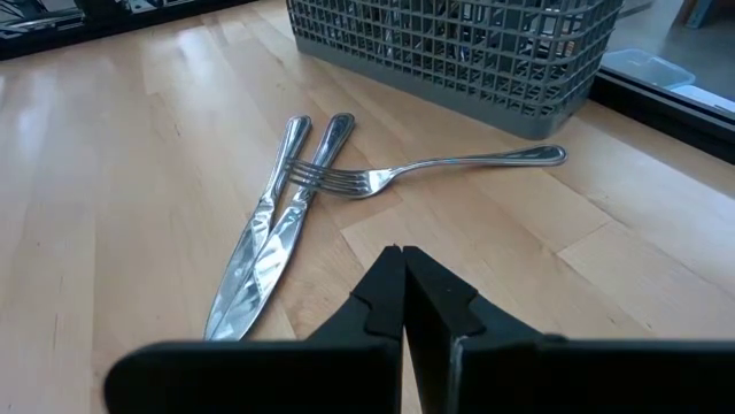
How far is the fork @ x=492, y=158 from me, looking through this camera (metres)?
approximately 0.260 m
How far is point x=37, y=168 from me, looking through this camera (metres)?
approximately 0.309 m
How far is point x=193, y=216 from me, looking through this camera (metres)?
approximately 0.250 m
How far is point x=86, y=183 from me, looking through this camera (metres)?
approximately 0.288 m
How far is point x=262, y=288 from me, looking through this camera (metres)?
approximately 0.199 m
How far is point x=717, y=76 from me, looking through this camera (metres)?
approximately 1.839 m
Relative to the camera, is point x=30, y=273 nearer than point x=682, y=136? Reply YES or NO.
YES
